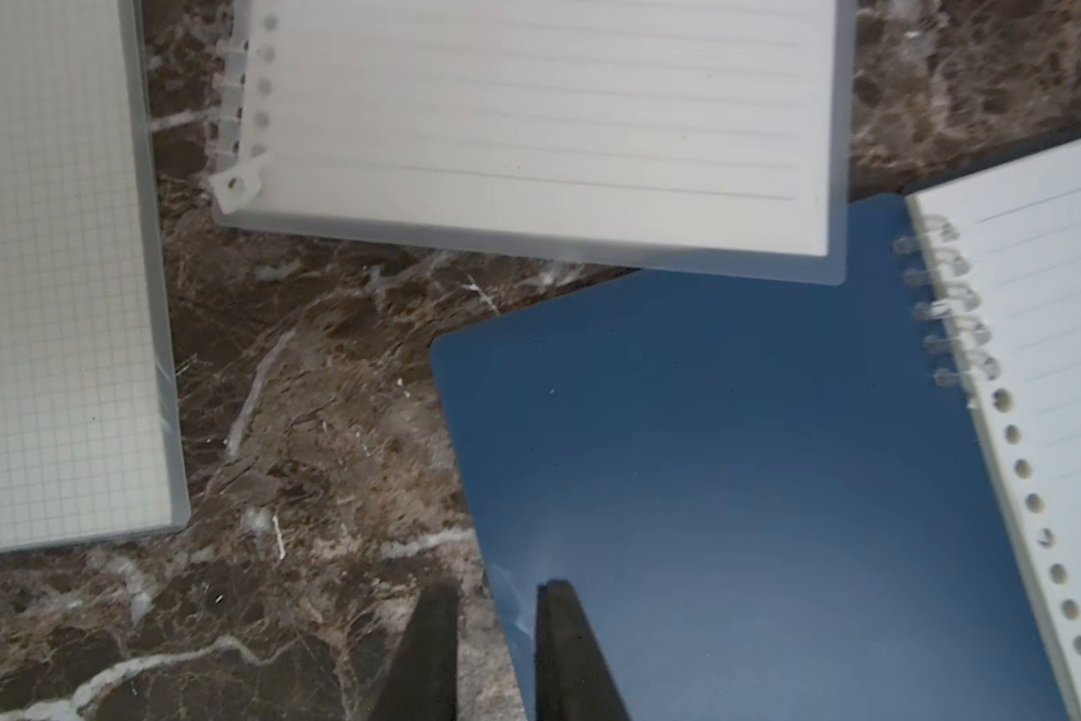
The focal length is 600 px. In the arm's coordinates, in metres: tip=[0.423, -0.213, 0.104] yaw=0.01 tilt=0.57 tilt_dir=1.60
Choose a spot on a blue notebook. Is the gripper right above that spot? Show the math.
Blue notebook: pixel (709, 487)
Going straight down, the gripper lands at: (499, 487)
Error right in the image: about 0.063 m
Error up in the image: about 0.000 m
Image right, in the arm's axes = (cos(yaw), sin(yaw)) = (cos(0.01), sin(0.01)) = (1.000, 0.010)
Image up, in the arm's axes = (-sin(yaw), cos(yaw)) = (-0.010, 1.000)
Move = error right * image right + error up * image up = 0.063 * (1.000, 0.010) + 0.000 * (-0.010, 1.000) = (0.063, 0.001) m
Goal = tip + move = (0.423, -0.213) + (0.063, 0.001) = (0.486, -0.212) m
Length of the move = sqrt(0.063^2 + 0.001^2) = 0.063 m
Lined up (within 0.02 m)? 0.063 >= 0.02, so no
